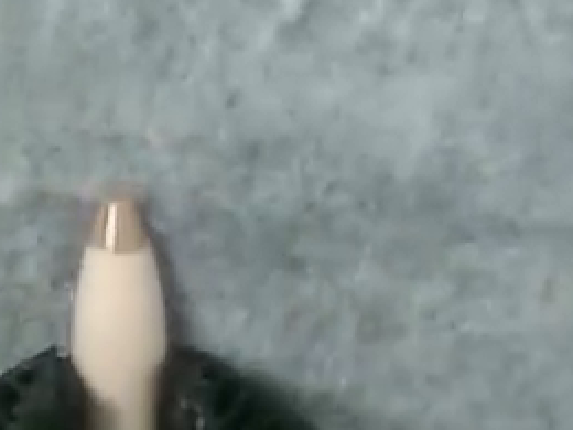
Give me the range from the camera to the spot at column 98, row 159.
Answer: About 11.2 centimetres.
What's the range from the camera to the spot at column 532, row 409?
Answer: About 11.8 centimetres.
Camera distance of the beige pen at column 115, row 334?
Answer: About 11.2 centimetres.
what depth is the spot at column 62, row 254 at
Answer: About 11.5 centimetres.
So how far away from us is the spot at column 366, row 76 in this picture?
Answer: About 10.8 centimetres.
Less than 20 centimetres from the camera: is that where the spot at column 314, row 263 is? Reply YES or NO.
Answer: YES.
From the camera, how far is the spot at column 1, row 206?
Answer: About 11.4 centimetres.
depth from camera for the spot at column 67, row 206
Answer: About 11.3 centimetres.
